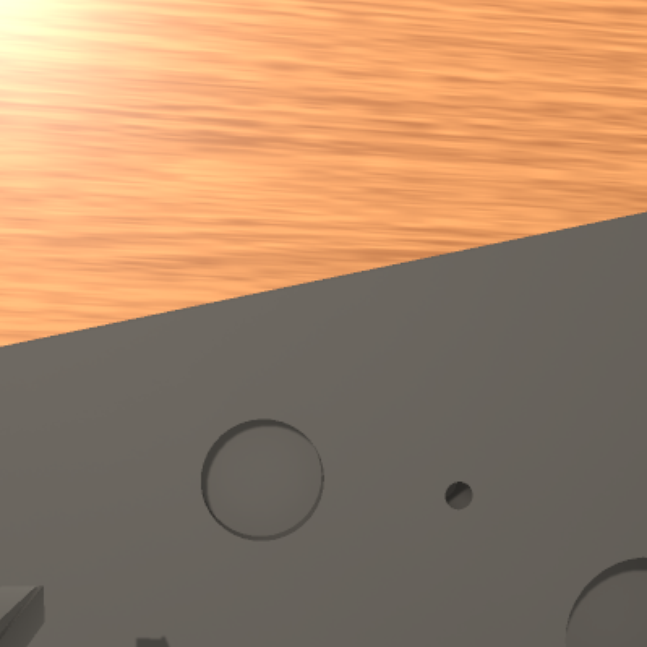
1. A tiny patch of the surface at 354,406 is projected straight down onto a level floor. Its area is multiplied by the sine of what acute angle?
90°
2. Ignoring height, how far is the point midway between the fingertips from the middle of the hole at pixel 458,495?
2.9 centimeters
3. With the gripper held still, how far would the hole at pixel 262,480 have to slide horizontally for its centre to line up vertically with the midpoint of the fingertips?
1.4 centimeters
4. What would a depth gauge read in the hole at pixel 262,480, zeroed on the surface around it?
0.3 centimeters
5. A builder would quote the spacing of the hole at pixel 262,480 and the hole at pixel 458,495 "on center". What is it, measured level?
4.0 centimeters
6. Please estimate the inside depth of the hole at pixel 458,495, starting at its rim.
1.1 centimeters
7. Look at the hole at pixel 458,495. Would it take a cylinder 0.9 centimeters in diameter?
No
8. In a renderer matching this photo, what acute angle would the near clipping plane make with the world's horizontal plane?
9°
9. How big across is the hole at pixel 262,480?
2.5 centimeters
